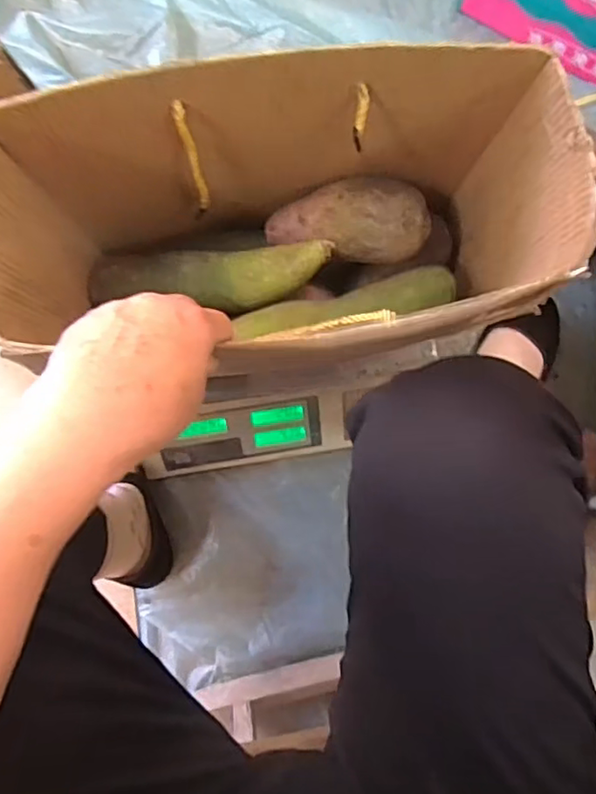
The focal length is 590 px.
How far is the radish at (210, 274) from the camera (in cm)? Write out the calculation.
Opposite edges: (88, 287), (318, 270)
Physical size ≈ 20.0 cm
Size in pixels = √((318 - 88)² + (287 - 270)²) = 231 px
Depth = focal length · physical size / size in pixels = 590 · 20.0 / 231 = 51.1 cm
